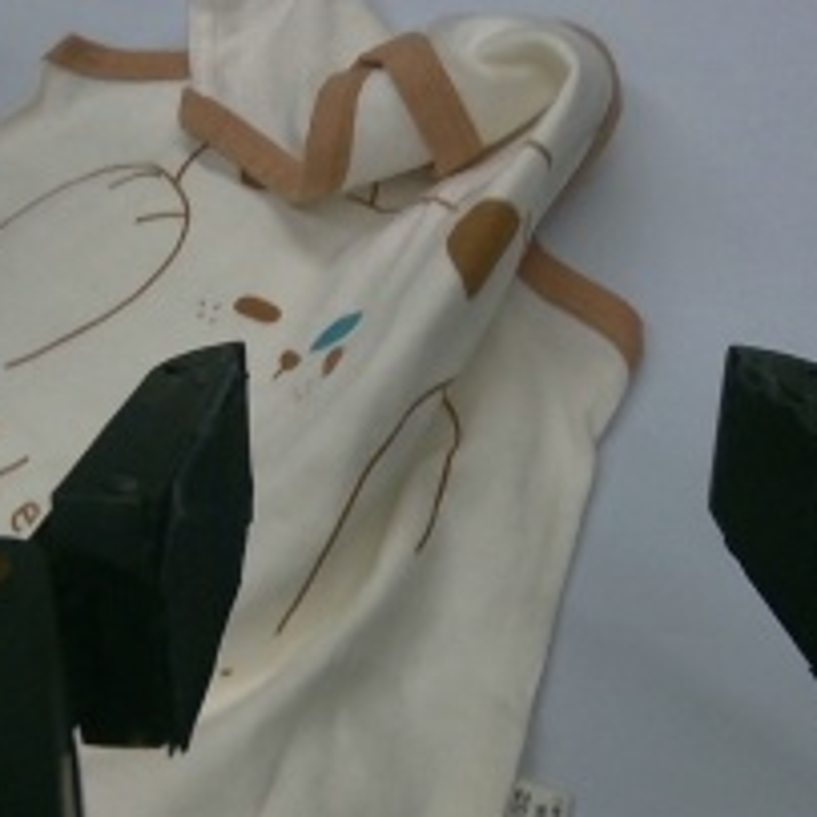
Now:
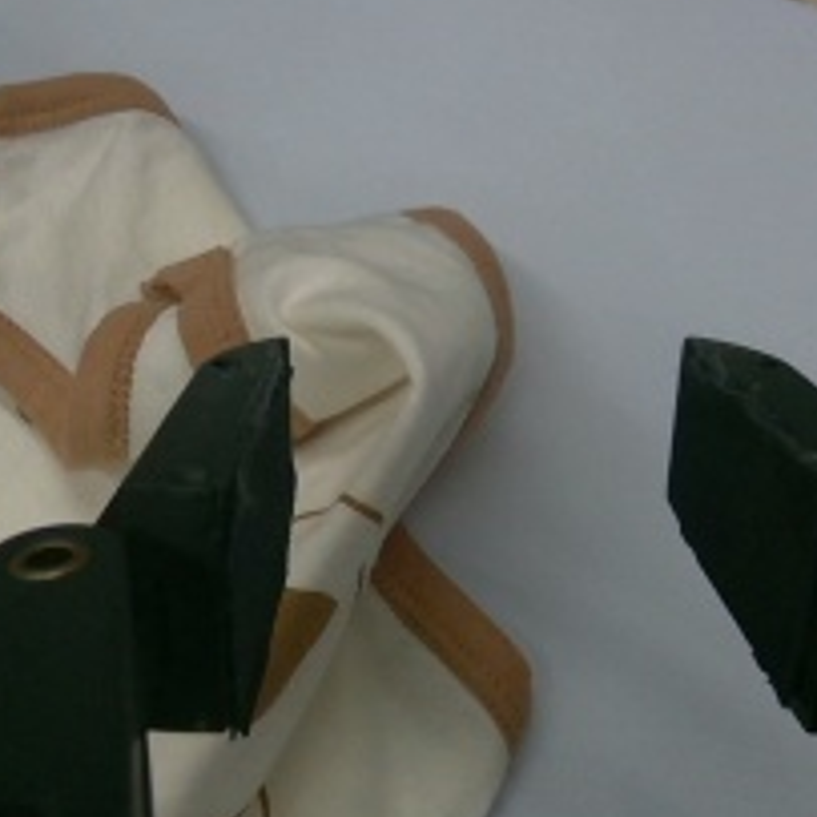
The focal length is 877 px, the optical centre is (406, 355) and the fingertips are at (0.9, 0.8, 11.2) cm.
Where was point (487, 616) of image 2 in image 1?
[610, 292]
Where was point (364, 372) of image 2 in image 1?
[528, 93]
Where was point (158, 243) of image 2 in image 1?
[346, 54]
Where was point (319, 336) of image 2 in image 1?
[498, 63]
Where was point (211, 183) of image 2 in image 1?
[376, 20]
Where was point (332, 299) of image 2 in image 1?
[508, 35]
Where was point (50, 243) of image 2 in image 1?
[261, 60]
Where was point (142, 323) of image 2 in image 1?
[357, 82]
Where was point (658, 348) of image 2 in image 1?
[732, 120]
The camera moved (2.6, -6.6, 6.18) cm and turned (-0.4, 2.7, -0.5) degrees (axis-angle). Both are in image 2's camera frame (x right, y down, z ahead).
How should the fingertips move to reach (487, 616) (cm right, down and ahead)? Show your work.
In image 1: (610, 292)
Lens distortion: small
Corrected for the turn = (610, 292) rotated by (0.4, -2.7, 0.5) degrees = (568, 288)
Shift in y = 288 - 616 = -328 px
Pixels from centre = 288 - 355 = -67 px
Depth = (focal length × move down - pixels from centre × move ahead) / shift = (877 × (-6.6) - (-67) × 6.18) / (-328) = (-5788.2 - (-414.06)) / (-328) = -5374.14 / (-328) = 16.4 cm
Right of the camera = (x - centre x) × depth / focal length = (487 - 406) × 16.4 / 877 = 1.5 cm
Down from the camera = (y - centre y) × depth / focal length = (616 - 355) × 16.4 / 877 = 4.9 cm
Offset = (right, down, depth) - fingertips = (1.5, 4.9, 16.4) - (0.9, 0.8, 11.2) = (0.6, 4.1, 5.2) cm
Would closing now pinch that exact spot? no
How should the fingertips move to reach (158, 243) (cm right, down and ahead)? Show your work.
In image 1: (346, 54)
Lens distortion: small
Corrected for the turn = (346, 54) rotated by (0.4, -2.7, 0.5) degrees = (307, 45)
Shift in y = 45 - 243 = -198 px
Pixels from centre = 45 - 355 = -310 px
Depth = (focal length × move down - pixels from centre × move ahead) / shift = (877 × (-6.6) - (-310) × 6.18) / (-198) = (-5788.2 - (-1915.8)) / (-198) = -3872.4 / (-198) = 19.6 cm
Right of the camera = (x - centre x) × depth / focal length = (158 - 406) × 19.6 / 877 = -5.5 cm
Down from the camera = (y - centre y) × depth / focal length = (243 - 355) × 19.6 / 877 = -2.5 cm
Offset = (right, down, depth) - fingertips = (-5.5, -2.5, 19.6) - (0.9, 0.8, 11.2) = (-6.4, -3.3, 8.4) cm
Would closing now pinch that exact spot? no
